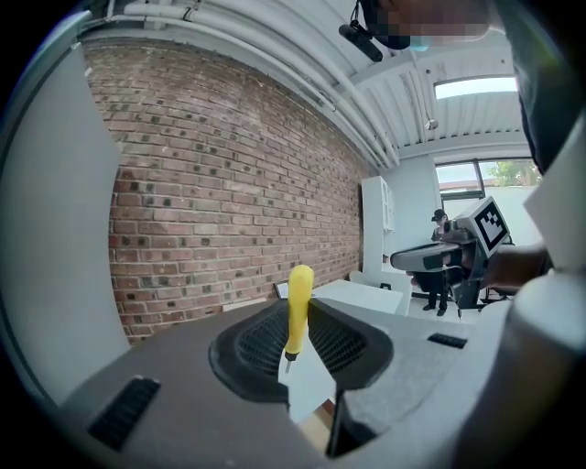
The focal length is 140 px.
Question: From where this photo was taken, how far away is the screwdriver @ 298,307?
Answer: 0.102 m

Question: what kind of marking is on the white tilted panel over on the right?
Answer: a black and white square fiducial-style marker

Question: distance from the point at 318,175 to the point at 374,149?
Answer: 1.491 m

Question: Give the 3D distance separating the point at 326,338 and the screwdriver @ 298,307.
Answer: 0.032 m

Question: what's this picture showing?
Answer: A wrist or hand-held gripper view of black jaws with a yellow-handled screwdriver between them, in a room with a brick wall.

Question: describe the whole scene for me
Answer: A fisheye view looks past black gripper jaws with a yellow-handled screwdriver pointing down between them. A red-brown brick wall fills much of the left and middle, with white pipes along the ceiling above it. On the right there's a person standing in the background near windows, along with some equipment carrying a black and white marker.

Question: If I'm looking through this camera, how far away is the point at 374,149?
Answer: 1.853 m

